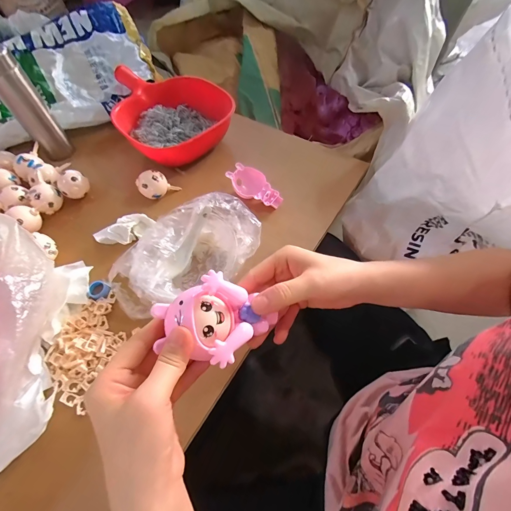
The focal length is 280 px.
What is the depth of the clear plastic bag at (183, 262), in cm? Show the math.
Opposite edges: (111, 287), (257, 219)
Real span ≈ 23.6 cm
Span in the image = √((257 − 111)² + (287 − 219)²) = 161 px
Depth = focal length × real span / span in the image = 280 × 23.6 / 161 = 41.0 cm
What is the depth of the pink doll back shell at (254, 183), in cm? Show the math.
Opposite edges: (236, 163), (276, 209)
Real span ≈ 10.7 cm
Span in the image = √((276 − 236)² + (209 − 163)²) = 61 px
Depth = focal length × real span / span in the image = 280 × 10.7 / 61 = 49.1 cm
